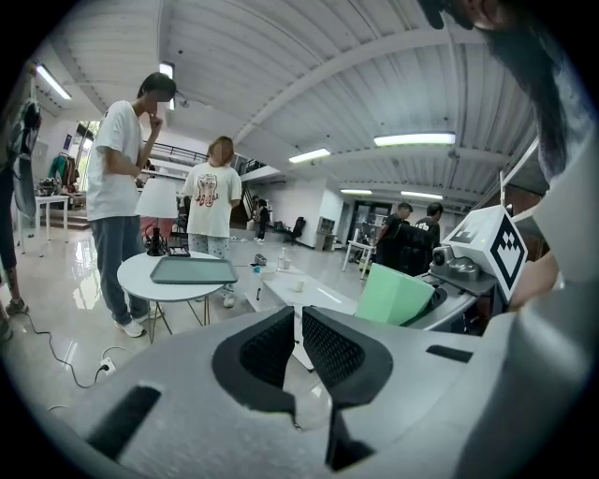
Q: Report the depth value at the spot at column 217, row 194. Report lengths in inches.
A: 40.7in
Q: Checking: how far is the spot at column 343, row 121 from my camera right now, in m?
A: 2.018m
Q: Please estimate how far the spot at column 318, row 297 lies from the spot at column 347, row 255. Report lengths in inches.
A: 95.9in
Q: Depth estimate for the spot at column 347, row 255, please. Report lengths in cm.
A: 325.6cm
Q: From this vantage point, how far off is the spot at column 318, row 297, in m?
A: 1.030m
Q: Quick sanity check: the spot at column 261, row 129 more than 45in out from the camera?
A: yes
